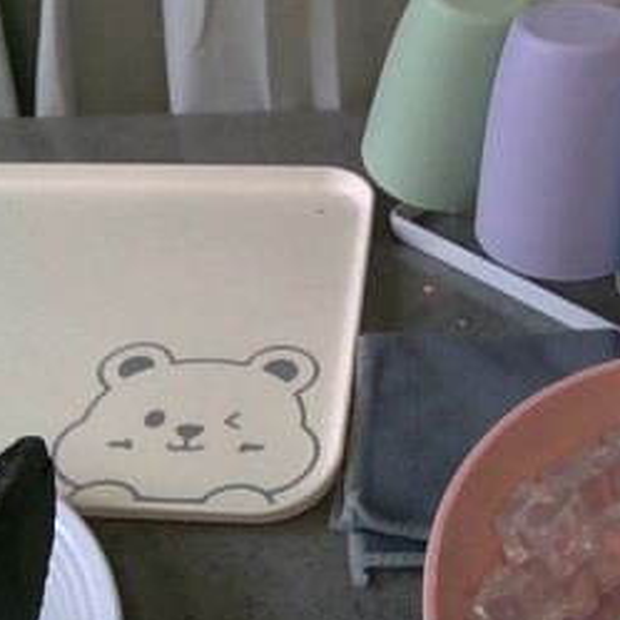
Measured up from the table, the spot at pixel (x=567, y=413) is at 84 millimetres.
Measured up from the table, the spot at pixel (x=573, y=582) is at 53 millimetres.
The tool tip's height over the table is 230 millimetres.
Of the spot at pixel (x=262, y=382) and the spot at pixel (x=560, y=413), the spot at pixel (x=262, y=382) is lower.
